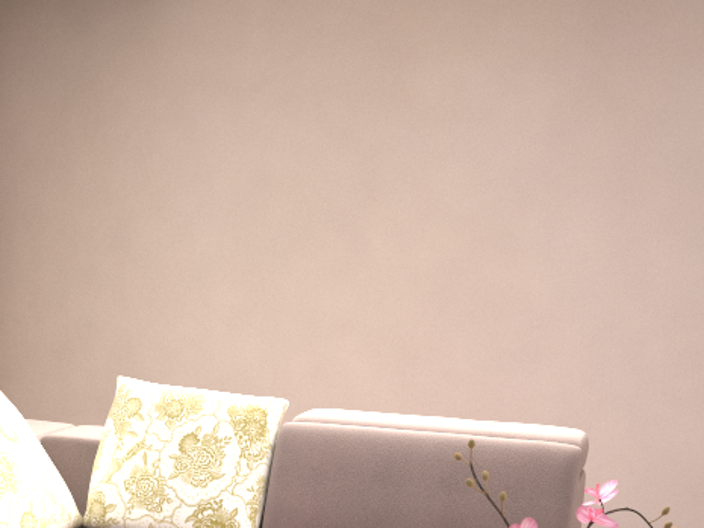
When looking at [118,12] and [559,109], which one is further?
[118,12]

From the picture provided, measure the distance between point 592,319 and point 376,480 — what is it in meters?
1.69

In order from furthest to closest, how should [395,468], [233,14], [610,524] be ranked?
[233,14] → [395,468] → [610,524]

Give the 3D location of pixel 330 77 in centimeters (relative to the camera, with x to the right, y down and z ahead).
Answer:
(-8, -64, 512)

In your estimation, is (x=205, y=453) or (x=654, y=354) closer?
(x=205, y=453)

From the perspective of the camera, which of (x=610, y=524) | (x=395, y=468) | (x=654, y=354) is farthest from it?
(x=654, y=354)

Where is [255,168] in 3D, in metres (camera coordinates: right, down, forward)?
(-0.36, -0.33, 5.19)

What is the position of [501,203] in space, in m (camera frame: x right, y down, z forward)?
(0.52, -0.20, 4.97)

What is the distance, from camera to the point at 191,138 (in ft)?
17.2

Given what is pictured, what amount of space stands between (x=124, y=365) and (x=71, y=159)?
80cm

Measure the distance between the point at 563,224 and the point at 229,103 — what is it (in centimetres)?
130

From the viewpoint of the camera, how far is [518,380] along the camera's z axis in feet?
16.3

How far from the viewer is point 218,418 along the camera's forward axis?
3.59 m

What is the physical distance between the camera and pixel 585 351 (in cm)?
491

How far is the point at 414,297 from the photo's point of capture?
5052 millimetres

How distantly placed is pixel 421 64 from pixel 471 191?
0.47 m

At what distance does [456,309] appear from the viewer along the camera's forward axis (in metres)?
5.01

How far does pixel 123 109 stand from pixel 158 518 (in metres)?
2.23

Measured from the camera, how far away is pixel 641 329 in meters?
4.86

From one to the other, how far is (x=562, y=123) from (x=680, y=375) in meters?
0.96

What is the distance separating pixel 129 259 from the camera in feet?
17.4

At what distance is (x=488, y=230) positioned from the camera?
196 inches

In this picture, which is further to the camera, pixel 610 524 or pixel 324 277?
pixel 324 277
